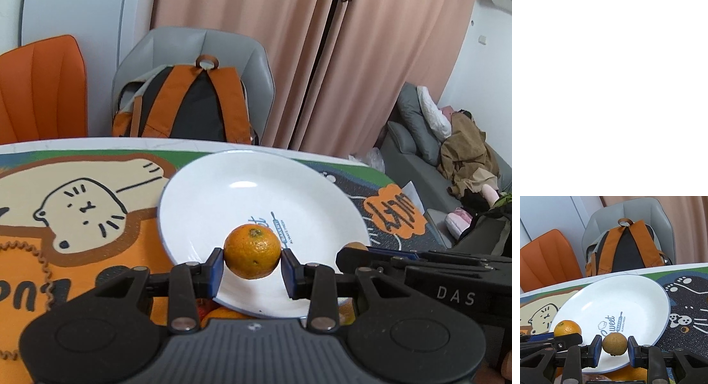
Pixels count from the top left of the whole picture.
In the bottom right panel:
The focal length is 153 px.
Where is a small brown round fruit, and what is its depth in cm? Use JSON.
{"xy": [614, 344], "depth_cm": 13.2}
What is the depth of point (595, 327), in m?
0.264
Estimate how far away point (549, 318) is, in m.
0.352
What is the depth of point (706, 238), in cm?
112.3
